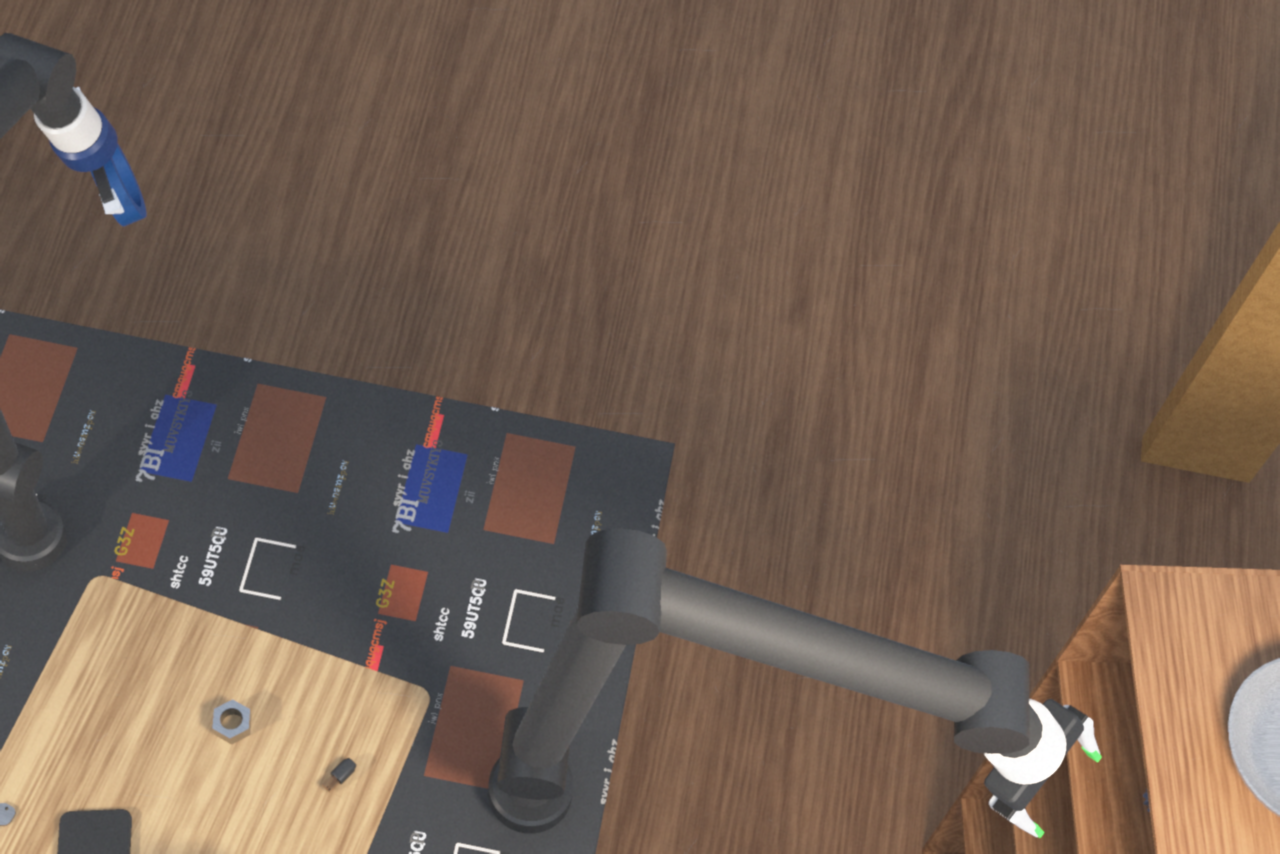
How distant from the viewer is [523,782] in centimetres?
204.8

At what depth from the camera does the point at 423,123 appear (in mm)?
3607

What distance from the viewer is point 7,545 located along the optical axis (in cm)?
224.4

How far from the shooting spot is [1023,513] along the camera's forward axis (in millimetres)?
3333

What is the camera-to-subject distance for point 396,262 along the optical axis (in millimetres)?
3463

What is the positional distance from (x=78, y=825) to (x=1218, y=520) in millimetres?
1994

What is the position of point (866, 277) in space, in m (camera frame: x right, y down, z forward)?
(0.394, -0.260, 3.529)

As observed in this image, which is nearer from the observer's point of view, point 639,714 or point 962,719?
point 962,719

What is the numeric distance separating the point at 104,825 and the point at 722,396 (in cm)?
151.7

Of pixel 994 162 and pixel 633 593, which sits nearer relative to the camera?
pixel 633 593

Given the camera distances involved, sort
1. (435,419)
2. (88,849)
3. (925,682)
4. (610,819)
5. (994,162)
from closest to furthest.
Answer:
(925,682) → (88,849) → (435,419) → (610,819) → (994,162)

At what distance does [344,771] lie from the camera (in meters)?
2.173

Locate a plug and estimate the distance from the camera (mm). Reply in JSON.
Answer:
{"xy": [340, 774], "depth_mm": 2171}

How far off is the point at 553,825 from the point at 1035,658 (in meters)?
1.266

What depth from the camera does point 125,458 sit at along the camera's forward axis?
92.33 inches

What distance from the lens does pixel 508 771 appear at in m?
2.044

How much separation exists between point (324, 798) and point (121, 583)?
344 mm

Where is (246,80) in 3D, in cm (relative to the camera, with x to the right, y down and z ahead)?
(-70.3, -61.9, 361.9)
